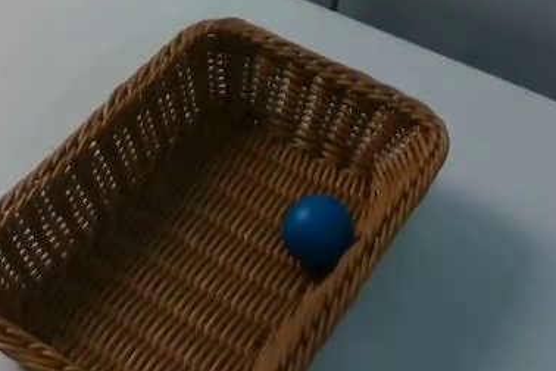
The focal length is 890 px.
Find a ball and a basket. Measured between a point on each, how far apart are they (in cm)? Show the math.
Ball: pixel (318, 230), depth ≈ 53.2 cm
Basket: pixel (58, 223), depth ≈ 53.7 cm
Gap across the image ≈ 15.5 cm
Depth gap = 53.7 − 53.2 = 0.5 cm
Straight-line distance = √(gap across the image² + depth gap²) = √(15.5² + 0.5²) = 15.5 cm
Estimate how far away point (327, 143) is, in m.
0.610
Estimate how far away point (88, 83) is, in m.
0.664
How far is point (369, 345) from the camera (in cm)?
53.8
